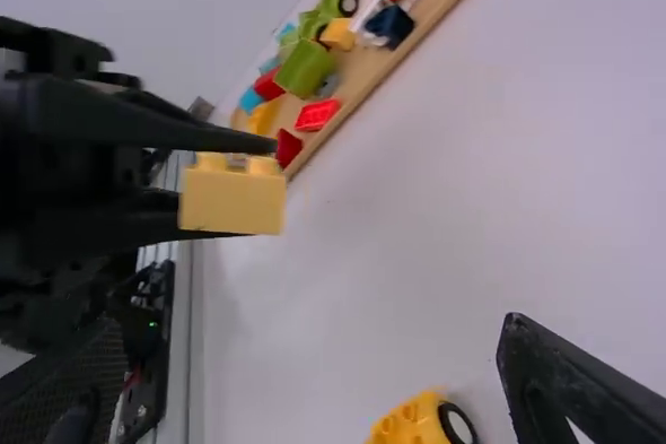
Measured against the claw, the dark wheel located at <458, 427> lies right.
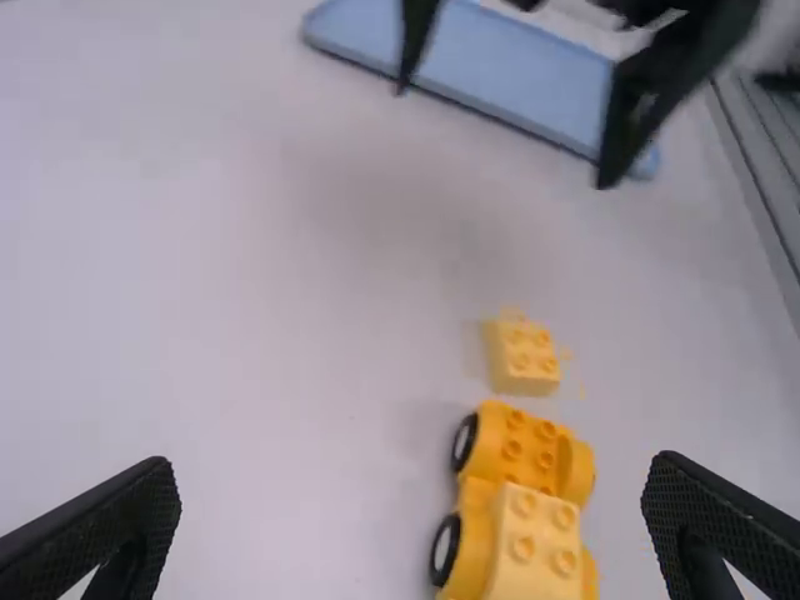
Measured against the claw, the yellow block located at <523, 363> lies right.
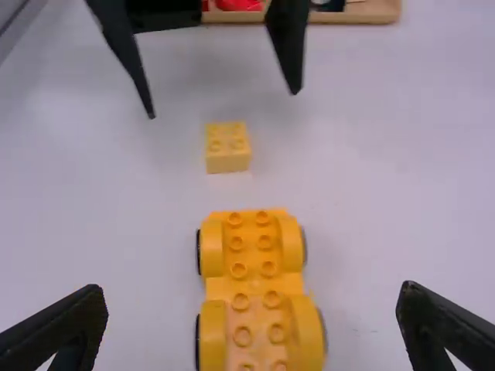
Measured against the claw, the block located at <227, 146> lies left.
